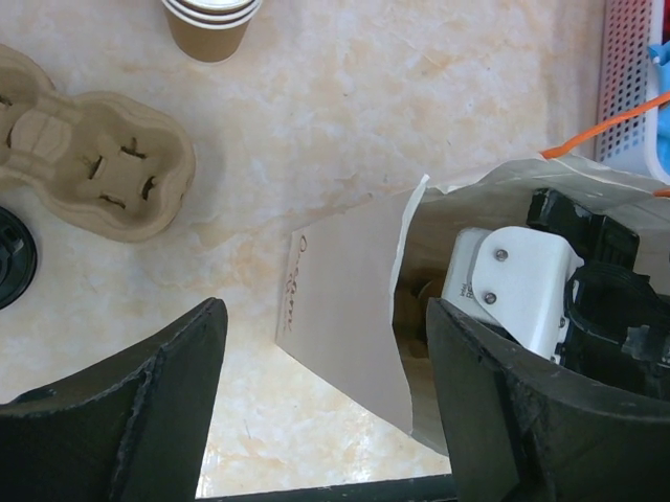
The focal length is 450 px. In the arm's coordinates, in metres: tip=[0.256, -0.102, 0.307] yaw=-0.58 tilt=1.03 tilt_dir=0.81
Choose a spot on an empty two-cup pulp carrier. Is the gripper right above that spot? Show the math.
Empty two-cup pulp carrier: pixel (32, 146)
Where the gripper would land: (235, 310)
Gap right in the picture: about -0.157 m
Gap up in the picture: about 0.117 m
Picture right, in the arm's axes = (cos(yaw), sin(yaw)) = (cos(-0.58), sin(-0.58)) = (0.836, -0.548)
Picture up, in the arm's axes = (-sin(yaw), cos(yaw)) = (0.548, 0.836)
Move = gap right * picture right + gap up * picture up = -0.157 * (0.836, -0.548) + 0.117 * (0.548, 0.836) = (-0.067, 0.184) m
New position = tip + move = (0.256, -0.102) + (-0.067, 0.184) = (0.189, 0.082) m
Length of the move = sqrt((-0.067)^2 + 0.184^2) = 0.196 m
Lined up (within 0.02 m)? 0.196 >= 0.02, so no
